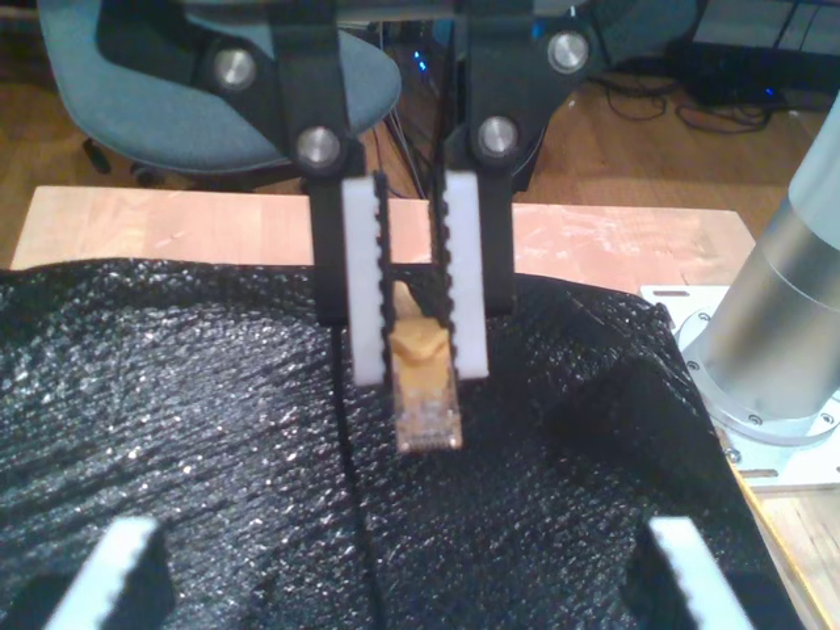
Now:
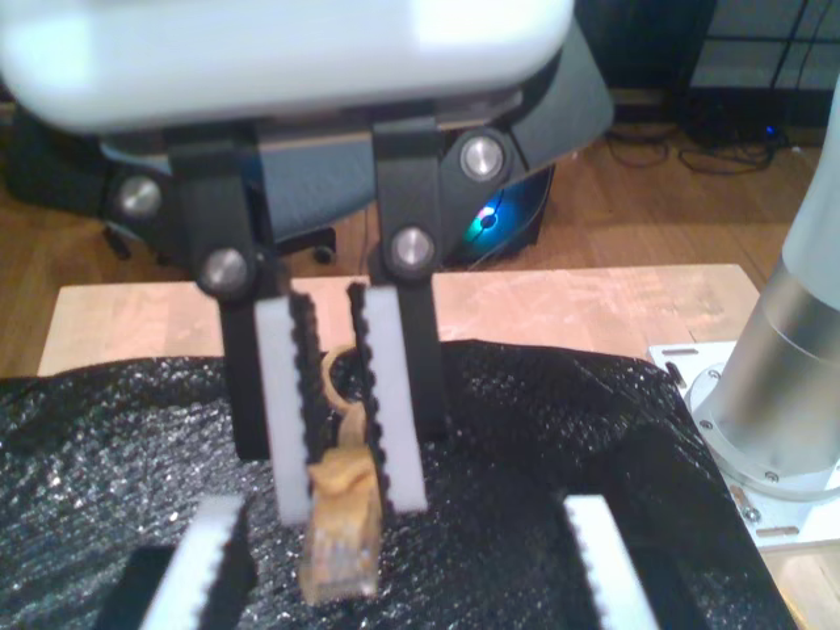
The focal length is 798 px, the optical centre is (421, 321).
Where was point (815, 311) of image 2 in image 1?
[818, 253]
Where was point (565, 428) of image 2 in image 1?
[553, 356]
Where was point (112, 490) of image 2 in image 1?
[82, 387]
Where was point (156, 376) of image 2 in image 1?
[133, 277]
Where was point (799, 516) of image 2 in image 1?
[780, 460]
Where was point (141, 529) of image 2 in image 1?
[111, 429]
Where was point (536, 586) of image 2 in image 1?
[514, 507]
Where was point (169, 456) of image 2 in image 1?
[144, 357]
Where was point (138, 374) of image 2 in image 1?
[114, 274]
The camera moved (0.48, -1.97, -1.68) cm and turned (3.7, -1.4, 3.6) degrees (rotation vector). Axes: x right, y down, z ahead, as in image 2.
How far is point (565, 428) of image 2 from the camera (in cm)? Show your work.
Match in image 1: (553, 356)
Lens distortion: small
Corrected for the turn = (553, 356) rotated by (-3.7, 1.4, -3.6) degrees = (577, 399)
Parallax in y = 399 - 428 = -29 px
Pixels from centre = 399 - 321 = 78 px
Depth = (focal length * move down - pixels from centre * move ahead) / parallax = (798 * (-1.97) - 78 * (-1.68)) / (-29) = (-1572.06 - (-131.04)) / (-29) = -1441.02 / (-29) = 49.7 cm
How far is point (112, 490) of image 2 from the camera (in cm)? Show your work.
Match in image 1: (82, 387)
Lens distortion: small
Corrected for the turn = (82, 387) rotated by (-3.7, 1.4, -3.6) degrees = (108, 459)
Parallax in y = 459 - 490 = -31 px
Pixels from centre = 459 - 321 = 138 px
Depth = (focal length * move down - pixels from centre * move ahead) / parallax = (798 * (-1.97) - 138 * (-1.68)) / (-31) = (-1572.06 - (-231.84)) / (-31) = -1340.22 / (-31) = 43.2 cm
